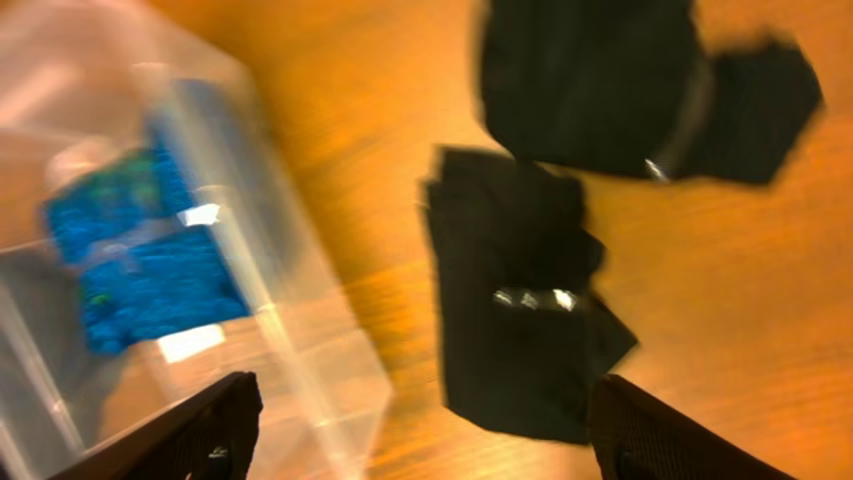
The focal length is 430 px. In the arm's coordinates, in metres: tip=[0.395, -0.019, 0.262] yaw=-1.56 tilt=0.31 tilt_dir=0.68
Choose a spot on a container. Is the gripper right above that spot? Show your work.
Container: pixel (101, 62)
Going straight down, the gripper lands at: (486, 225)
Gap right in the picture ≈ -0.292 m
Gap up in the picture ≈ 0.121 m
Picture right, in the arm's axes = (cos(yaw), sin(yaw)) = (cos(-1.56), sin(-1.56)) = (0.011, -1.000)
Picture up, in the arm's axes = (-sin(yaw), cos(yaw)) = (1.000, 0.011)
Move = gap right × picture right + gap up × picture up = -0.292 × (0.011, -1.000) + 0.121 × (1.000, 0.011) = (0.118, 0.293) m
New position = tip + move = (0.395, -0.019) + (0.118, 0.293) = (0.513, 0.274) m
Distance to move = √(0.118² + 0.293²) = 0.316 m
Lined up (within 0.02 m)? 0.316 ≥ 0.02, so no
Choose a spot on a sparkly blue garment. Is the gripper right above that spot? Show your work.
Sparkly blue garment: pixel (155, 278)
Going straight down, the gripper lands at: (486, 225)
Gap right in the picture ≈ -0.301 m
Gap up in the picture ≈ -0.060 m
Picture right, in the arm's axes = (cos(yaw), sin(yaw)) = (cos(-1.56), sin(-1.56)) = (0.011, -1.000)
Picture up, in the arm's axes = (-sin(yaw), cos(yaw)) = (1.000, 0.011)
Move = gap right × picture right + gap up × picture up = -0.301 × (0.011, -1.000) + (-0.060) × (1.000, 0.011) = (-0.063, 0.300) m
New position = tip + move = (0.395, -0.019) + (-0.063, 0.300) = (0.332, 0.281) m
Distance to move = √((-0.063)² + 0.300²) = 0.307 m
Lined up (within 0.02 m)? 0.307 ≥ 0.02, so no
